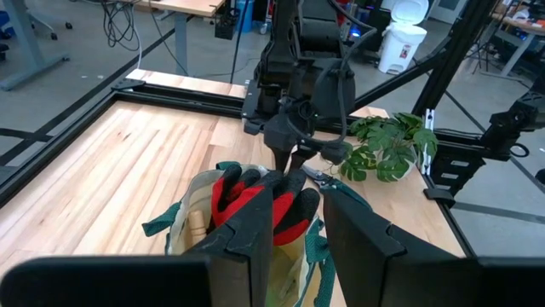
Prompt: Is the point at x=435, y=141 less than 20 cm from the camera? Write 1 for yes and 0 for no.
Response: 0

Prompt: What depth does the camera see the point at x=358, y=75 at? A rough figure will do. Reply in plain English.
Response: The depth at the point at x=358, y=75 is 335 cm.

Prompt: The point at x=334, y=56 and the point at x=462, y=102: which one is nearer to the camera? Reply in plain English.
Response: Of the point at x=334, y=56 and the point at x=462, y=102, the camera is closer to the point at x=334, y=56.

Prompt: Find the real distance, not the image one, between the point at x=249, y=36 and the point at x=334, y=56. A rough figure will do. Reply in plain English.
Response: Taking depth into account, the point at x=249, y=36 and the point at x=334, y=56 are 383 cm apart.

Prompt: As seen in the photo, which lies farther from the camera: the point at x=249, y=36 or the point at x=445, y=205? Reply in plain English.
Response: Between the point at x=249, y=36 and the point at x=445, y=205, the greater distance from the camera belongs to the point at x=249, y=36.

Prompt: what depth is the point at x=330, y=276 at
A rough figure will do. Reply in plain English.
Response: In camera coordinates, the point at x=330, y=276 has a depth of 26 cm.

